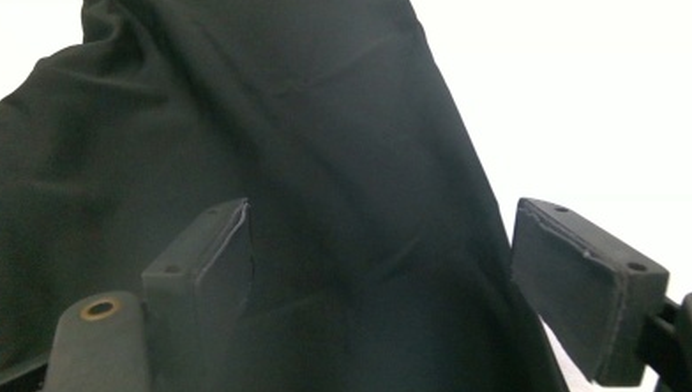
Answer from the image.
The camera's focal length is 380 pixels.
Who is nearer to the camera, the spot at (399, 357) or the black cloth at (327, 163)? -> The spot at (399, 357)
How far from the camera would you say the spot at (306, 166) is? -> Roughly 161 mm
Estimate how far the spot at (306, 166) lies from the black cloth at (327, 163) in the physical scene. -> Roughly 9 mm
Please report the distance between the lens and the spot at (451, 389). -> Roughly 101 mm
Kindly provide the distance between the spot at (7, 27) and the spot at (451, 389). -> Roughly 338 mm
